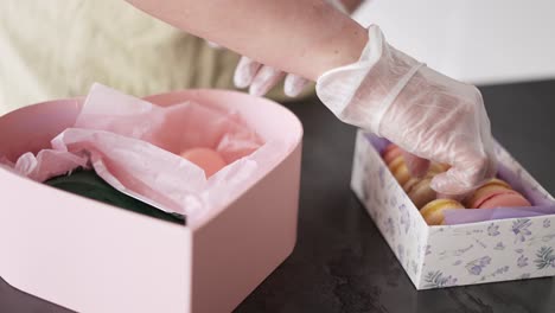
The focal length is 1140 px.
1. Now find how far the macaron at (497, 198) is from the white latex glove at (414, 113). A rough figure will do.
12 centimetres
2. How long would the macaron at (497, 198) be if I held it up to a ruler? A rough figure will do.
5 centimetres
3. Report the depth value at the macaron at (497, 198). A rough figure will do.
99 centimetres
